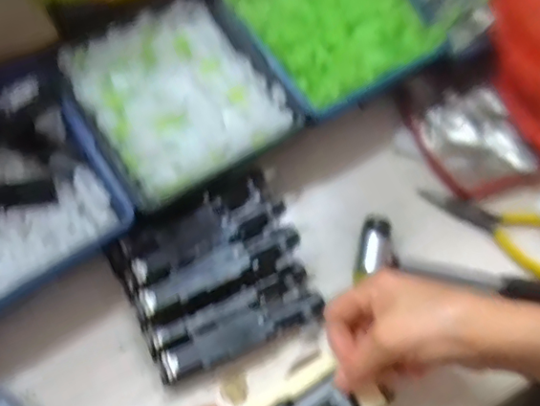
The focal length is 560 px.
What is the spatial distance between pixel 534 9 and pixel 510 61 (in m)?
0.041

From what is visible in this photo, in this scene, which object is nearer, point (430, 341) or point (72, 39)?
point (430, 341)

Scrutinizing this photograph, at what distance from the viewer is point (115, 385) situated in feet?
1.259

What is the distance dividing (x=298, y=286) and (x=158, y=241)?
0.105 metres

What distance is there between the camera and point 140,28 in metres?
0.445

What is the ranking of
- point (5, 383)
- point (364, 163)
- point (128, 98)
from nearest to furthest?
point (5, 383)
point (128, 98)
point (364, 163)

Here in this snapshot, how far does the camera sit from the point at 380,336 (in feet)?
1.022

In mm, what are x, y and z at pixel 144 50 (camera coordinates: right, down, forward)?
(-99, -121, 440)

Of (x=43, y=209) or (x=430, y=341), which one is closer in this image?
(x=430, y=341)

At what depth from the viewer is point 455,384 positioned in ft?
1.221

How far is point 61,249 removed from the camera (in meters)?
0.382

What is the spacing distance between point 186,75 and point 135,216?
0.121m

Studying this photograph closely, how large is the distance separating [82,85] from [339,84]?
7.85 inches

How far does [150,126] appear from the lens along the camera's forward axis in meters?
0.421

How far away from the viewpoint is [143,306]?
1.212 ft

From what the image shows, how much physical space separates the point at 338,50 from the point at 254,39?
0.069 meters

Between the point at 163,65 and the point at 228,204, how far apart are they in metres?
0.124

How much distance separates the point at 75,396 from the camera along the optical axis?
0.377m

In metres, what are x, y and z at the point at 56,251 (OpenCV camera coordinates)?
(-0.147, 0.033, 0.383)

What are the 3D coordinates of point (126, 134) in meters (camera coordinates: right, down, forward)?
(-0.108, -0.051, 0.418)

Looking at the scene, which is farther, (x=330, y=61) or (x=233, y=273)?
(x=330, y=61)

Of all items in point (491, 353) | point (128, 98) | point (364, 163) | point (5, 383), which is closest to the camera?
point (491, 353)

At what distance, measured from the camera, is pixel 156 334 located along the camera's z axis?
0.377 metres
